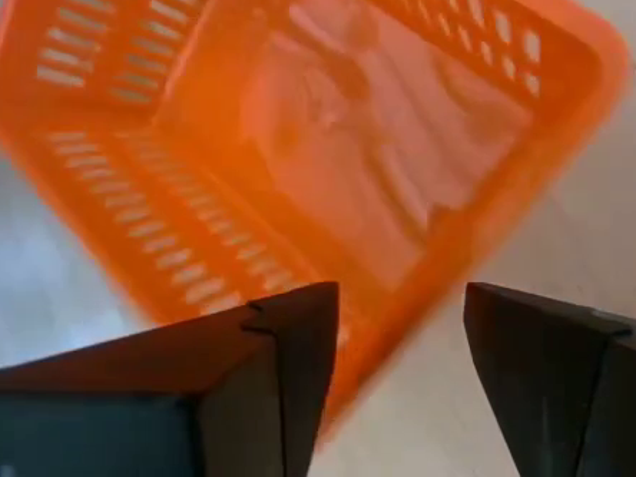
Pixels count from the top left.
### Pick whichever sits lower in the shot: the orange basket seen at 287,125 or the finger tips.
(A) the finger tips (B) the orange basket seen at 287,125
(A)

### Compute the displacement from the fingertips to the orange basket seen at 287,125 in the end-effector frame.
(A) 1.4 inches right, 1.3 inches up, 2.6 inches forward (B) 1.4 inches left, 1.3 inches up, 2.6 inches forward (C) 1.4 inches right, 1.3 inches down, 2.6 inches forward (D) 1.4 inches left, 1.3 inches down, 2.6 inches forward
(B)

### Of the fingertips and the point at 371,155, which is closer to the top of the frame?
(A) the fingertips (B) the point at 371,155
(B)

